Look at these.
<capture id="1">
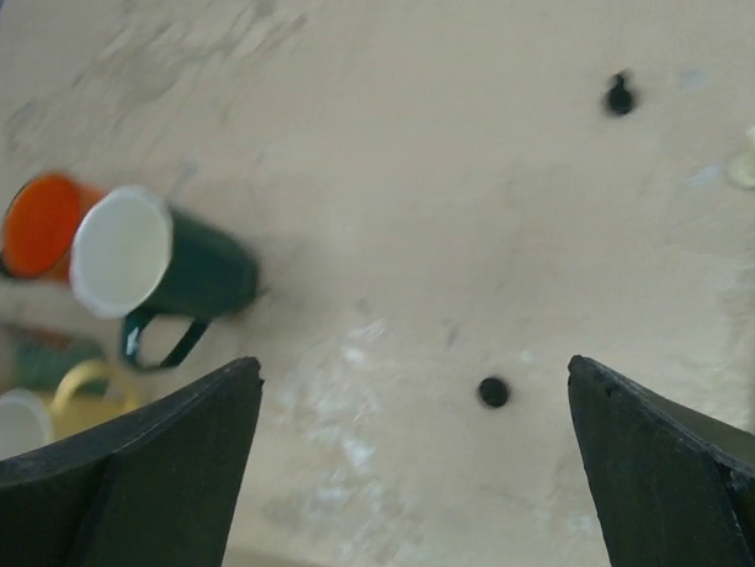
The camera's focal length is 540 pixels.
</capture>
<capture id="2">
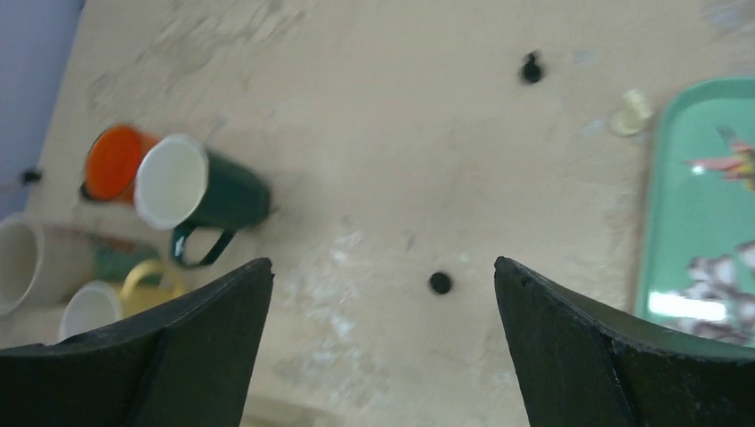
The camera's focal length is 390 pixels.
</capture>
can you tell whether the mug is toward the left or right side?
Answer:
Left.
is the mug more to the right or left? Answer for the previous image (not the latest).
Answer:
Left.
